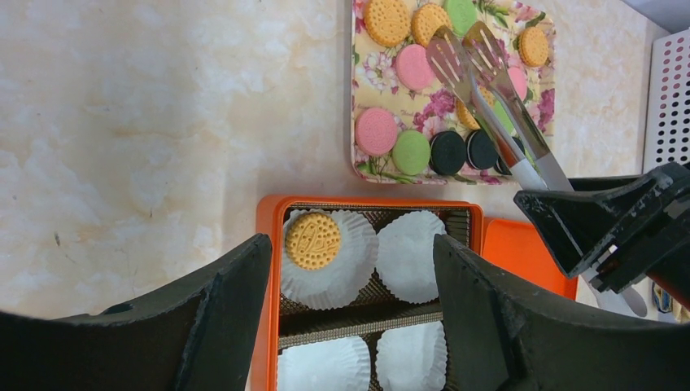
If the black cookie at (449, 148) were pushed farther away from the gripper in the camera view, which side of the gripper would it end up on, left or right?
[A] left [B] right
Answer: B
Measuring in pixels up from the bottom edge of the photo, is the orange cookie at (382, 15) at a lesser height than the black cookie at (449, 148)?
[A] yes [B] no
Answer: B
